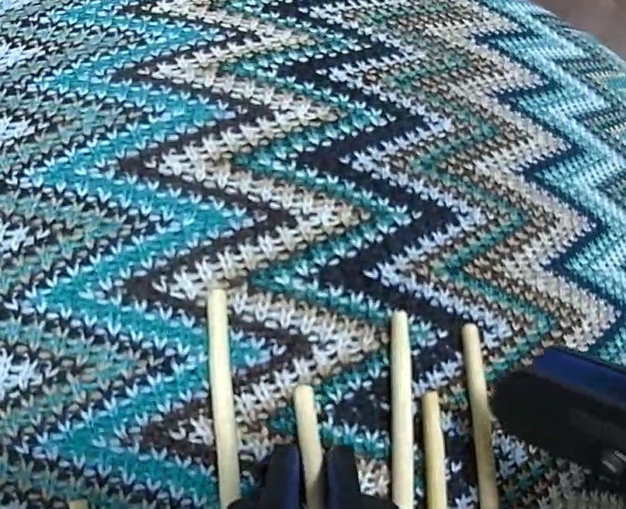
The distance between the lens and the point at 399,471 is 118 millimeters.
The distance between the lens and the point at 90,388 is 107 millimeters.
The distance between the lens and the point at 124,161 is 134 millimeters.
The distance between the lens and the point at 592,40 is 259 millimeters.
